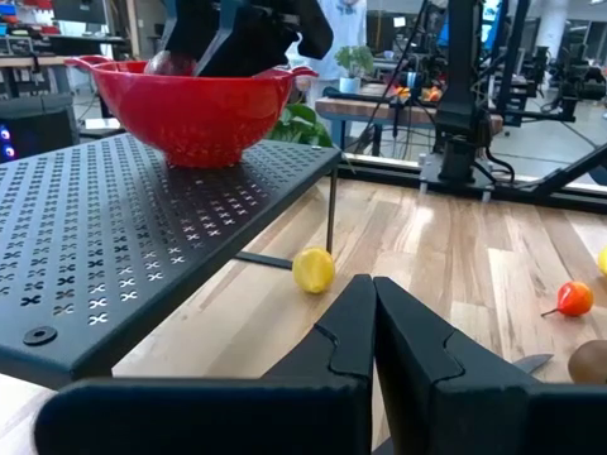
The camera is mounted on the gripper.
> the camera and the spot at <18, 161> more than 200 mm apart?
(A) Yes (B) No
(A) Yes
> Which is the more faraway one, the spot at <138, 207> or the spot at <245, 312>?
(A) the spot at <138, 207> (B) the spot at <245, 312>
(B) the spot at <245, 312>
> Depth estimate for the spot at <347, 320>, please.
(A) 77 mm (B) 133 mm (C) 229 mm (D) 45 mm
(A) 77 mm
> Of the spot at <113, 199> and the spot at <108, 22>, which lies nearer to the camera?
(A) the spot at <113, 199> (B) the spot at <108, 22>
(A) the spot at <113, 199>
